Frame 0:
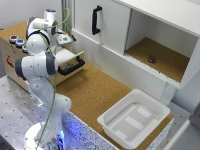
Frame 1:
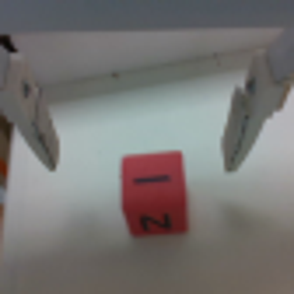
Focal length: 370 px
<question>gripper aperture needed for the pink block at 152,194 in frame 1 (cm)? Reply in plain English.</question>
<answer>To fit around the pink block at 152,194 in frame 1, the fingers should spread 3.0 cm.</answer>
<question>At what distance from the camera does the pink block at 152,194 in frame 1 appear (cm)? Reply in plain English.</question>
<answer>The distance between the camera and the pink block at 152,194 in frame 1 comes out to 18.8 cm.</answer>
